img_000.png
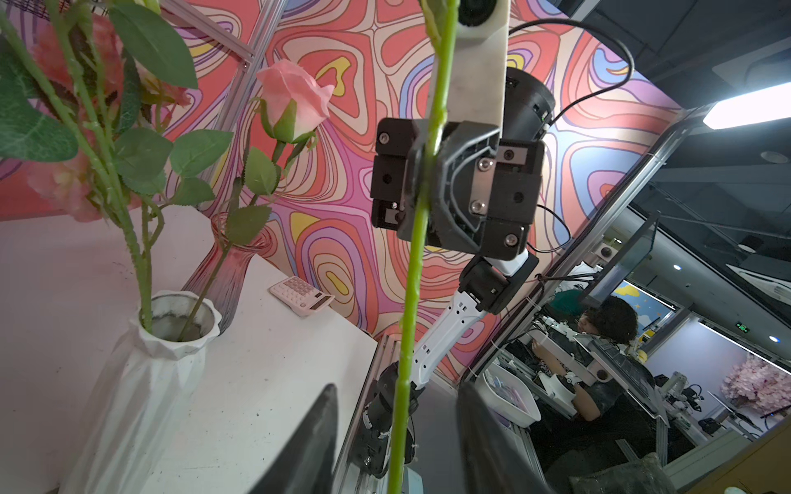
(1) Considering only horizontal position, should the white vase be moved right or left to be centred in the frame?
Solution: right
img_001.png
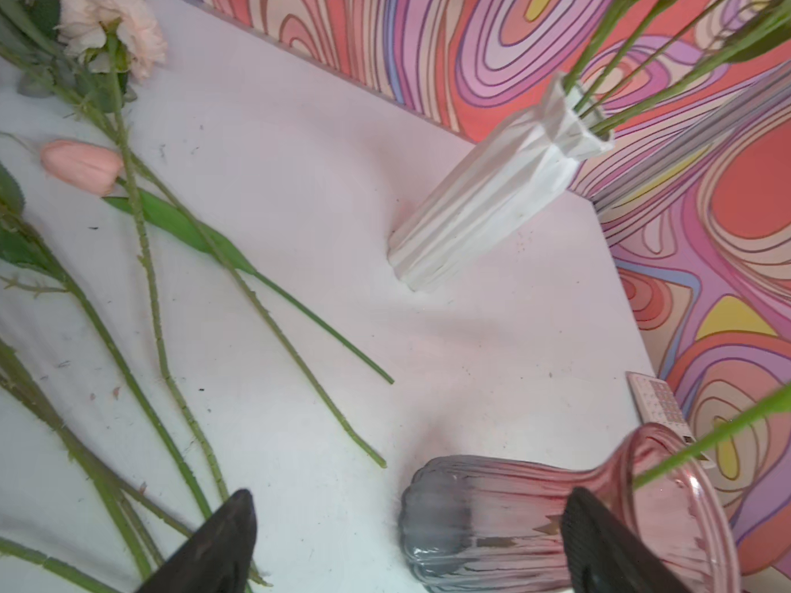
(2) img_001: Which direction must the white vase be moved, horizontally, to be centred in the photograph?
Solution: left
